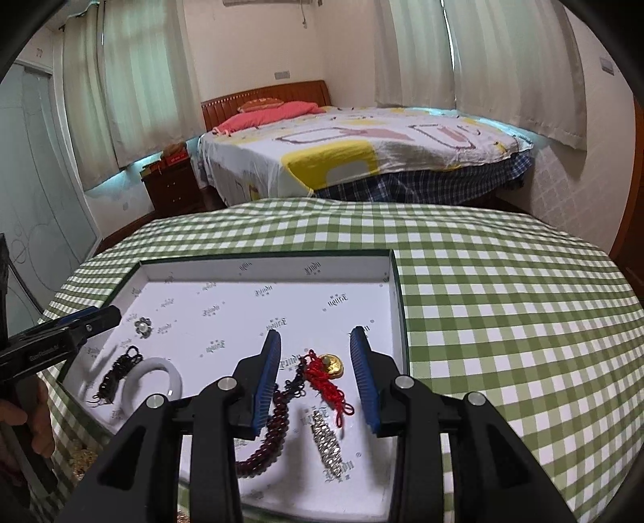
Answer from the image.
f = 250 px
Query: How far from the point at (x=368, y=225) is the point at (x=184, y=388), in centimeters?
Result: They're about 27.8 centimeters apart.
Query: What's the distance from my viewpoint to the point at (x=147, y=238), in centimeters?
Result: Roughly 42.4 centimeters.
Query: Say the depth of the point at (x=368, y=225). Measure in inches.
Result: Depth: 12.2 inches.
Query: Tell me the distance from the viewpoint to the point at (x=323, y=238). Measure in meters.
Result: That's 0.305 meters.
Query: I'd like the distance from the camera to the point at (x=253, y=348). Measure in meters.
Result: It's about 0.198 meters away.
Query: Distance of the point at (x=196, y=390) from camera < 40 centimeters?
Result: Yep
